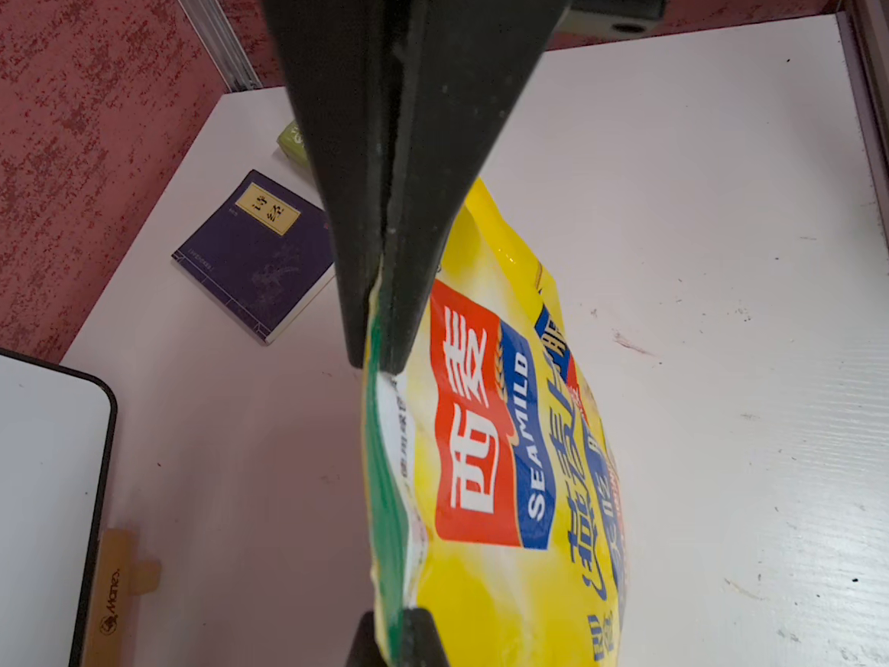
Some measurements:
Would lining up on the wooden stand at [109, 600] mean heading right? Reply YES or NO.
NO.
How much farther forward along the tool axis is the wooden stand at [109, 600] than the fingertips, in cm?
16.0 centimeters ahead.
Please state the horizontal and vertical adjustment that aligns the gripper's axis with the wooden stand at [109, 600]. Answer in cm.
Move 18.2 centimeters left and 19.8 centimeters down.
